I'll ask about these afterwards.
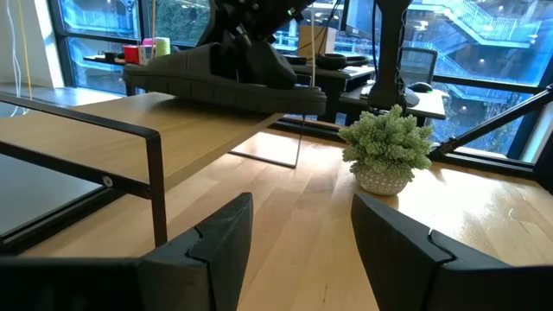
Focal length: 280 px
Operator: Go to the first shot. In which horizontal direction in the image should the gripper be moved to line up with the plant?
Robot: right
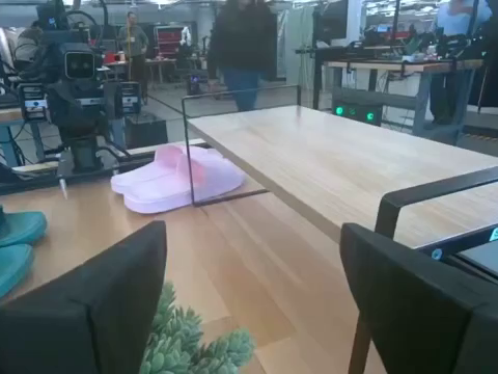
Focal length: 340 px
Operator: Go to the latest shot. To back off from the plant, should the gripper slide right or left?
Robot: right
